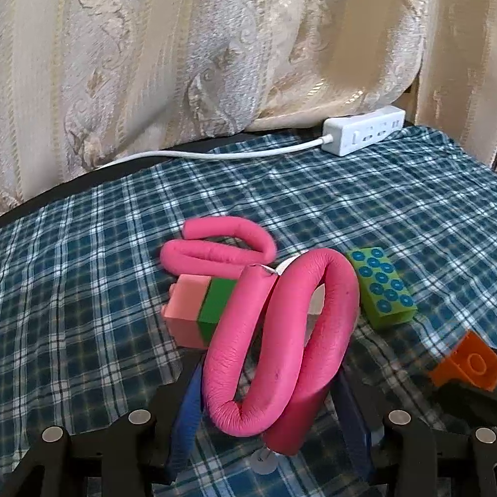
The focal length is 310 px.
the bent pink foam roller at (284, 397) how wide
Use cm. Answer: 4.5
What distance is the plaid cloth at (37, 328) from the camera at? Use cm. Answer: 17.9
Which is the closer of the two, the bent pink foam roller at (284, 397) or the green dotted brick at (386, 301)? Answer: bent pink foam roller
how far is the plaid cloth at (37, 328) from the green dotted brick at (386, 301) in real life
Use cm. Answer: 24.8
